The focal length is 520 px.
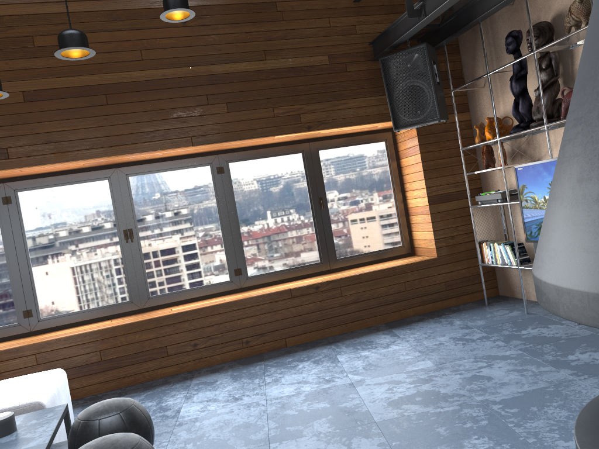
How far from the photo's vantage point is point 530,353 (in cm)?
356

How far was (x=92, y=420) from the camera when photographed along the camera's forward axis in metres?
2.42

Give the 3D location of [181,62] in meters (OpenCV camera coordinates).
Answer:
(-1.05, -1.43, 4.61)

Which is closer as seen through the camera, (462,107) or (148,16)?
(148,16)

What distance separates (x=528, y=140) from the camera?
4.70m

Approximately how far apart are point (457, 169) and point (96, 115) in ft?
11.5

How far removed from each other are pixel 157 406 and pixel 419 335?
2.21 metres

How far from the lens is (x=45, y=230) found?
4.70 meters

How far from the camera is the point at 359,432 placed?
2.79m

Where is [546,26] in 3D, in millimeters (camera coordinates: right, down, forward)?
(1950, -1557, 4102)

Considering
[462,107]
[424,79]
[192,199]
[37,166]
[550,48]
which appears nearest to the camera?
[550,48]

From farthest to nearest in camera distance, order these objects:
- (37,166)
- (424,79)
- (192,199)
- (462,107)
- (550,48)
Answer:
(462,107)
(192,199)
(424,79)
(37,166)
(550,48)

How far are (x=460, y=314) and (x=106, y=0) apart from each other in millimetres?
4247

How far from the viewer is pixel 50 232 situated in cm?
471

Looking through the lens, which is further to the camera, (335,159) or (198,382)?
(335,159)

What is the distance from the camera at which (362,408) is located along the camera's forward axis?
311 cm

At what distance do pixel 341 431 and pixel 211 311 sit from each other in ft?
6.83

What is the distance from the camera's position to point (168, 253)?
500cm

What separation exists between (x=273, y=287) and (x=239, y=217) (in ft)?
2.55

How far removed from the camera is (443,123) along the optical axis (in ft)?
17.5

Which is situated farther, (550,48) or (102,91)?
(102,91)

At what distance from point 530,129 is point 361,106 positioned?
1607mm

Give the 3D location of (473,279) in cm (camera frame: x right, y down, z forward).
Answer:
(181, 59, 539)
